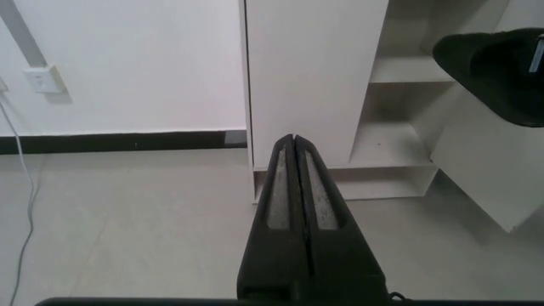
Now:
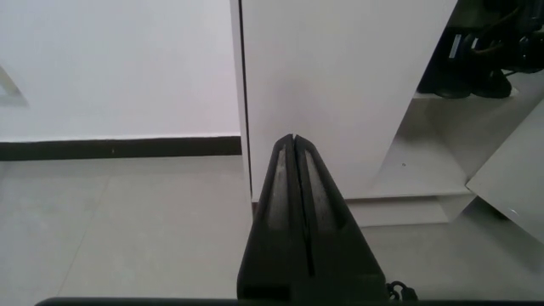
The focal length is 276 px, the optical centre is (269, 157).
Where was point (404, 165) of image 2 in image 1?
[375, 144]
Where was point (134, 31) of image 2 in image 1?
[163, 42]
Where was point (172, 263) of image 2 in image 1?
[188, 227]
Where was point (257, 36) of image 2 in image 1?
[258, 33]
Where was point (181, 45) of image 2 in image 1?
[198, 53]
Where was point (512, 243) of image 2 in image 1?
[470, 210]
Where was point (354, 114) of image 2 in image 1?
[327, 91]
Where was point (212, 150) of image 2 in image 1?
[219, 142]
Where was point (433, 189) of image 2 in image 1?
[399, 161]
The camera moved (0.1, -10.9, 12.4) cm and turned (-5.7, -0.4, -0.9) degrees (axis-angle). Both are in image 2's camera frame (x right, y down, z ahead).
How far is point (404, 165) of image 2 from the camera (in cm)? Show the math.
Match in image 1: (375, 144)
Lens distortion: small
Without the rotation = (375, 144) rotated by (5.7, 0.4, 0.9) degrees = (379, 118)
Shift in y = 118 - 165 = -47 px
Pixels from centre = 118 - 157 = -39 px
Depth = (focal length * move down - pixels from centre * move ahead) / shift = (276 * (-10.9) - (-39) * 12.4) / (-47) = (-3008.4 - (-483.6)) / (-47) = -2524.8 / (-47) = 53.7 cm
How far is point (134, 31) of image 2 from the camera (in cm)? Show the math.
Match in image 1: (163, 42)
Lens distortion: small
Without the rotation = (163, 42) rotated by (5.7, 0.4, 0.9) degrees = (162, 7)
Shift in x = 162 - 134 = 28 px
Pixels from centre = 162 - 269 = -107 px
Depth = (focal length * move right - pixels from centre * move ahead) / shift = (276 * 0.1 - (-107) * 12.4) / 28 = (27.6 - (-1326.8)) / 28 = 1354.4 / 28 = 48.4 cm
